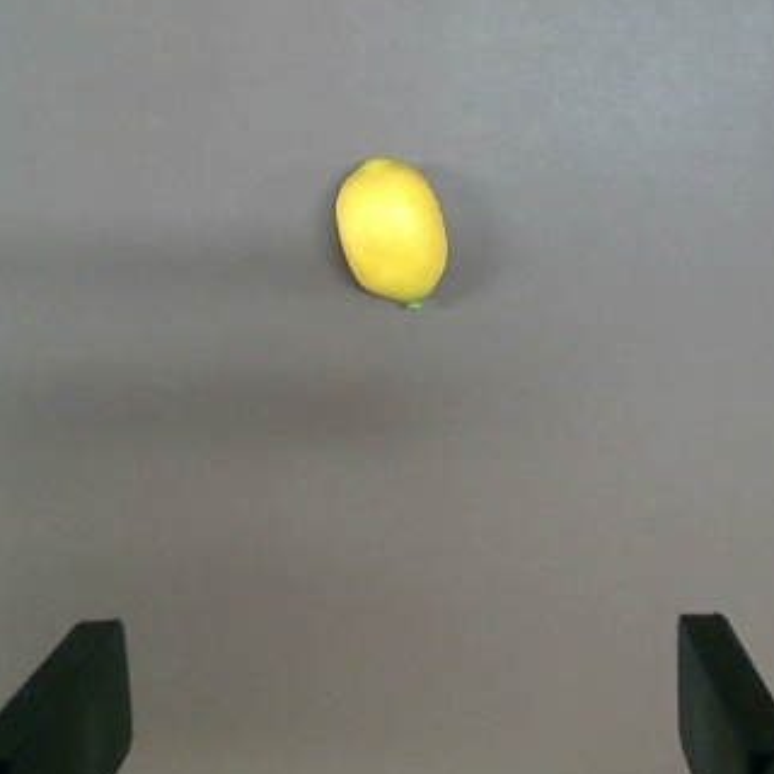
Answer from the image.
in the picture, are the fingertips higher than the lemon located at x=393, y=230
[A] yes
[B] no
B
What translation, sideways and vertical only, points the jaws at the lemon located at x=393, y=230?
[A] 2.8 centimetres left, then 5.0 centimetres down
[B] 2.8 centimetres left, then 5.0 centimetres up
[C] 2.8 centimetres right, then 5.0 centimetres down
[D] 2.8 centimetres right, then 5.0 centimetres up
B
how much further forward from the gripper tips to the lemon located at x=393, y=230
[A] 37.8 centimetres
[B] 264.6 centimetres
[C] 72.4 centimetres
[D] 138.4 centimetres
A
